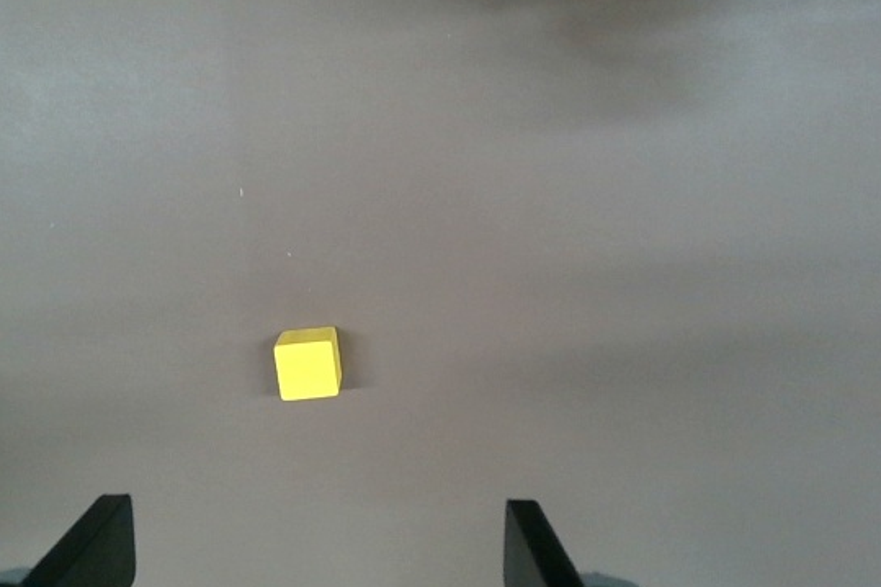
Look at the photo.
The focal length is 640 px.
What is the distance that the fingertips are from the yellow block? In cm, please. Just the number.
36.6
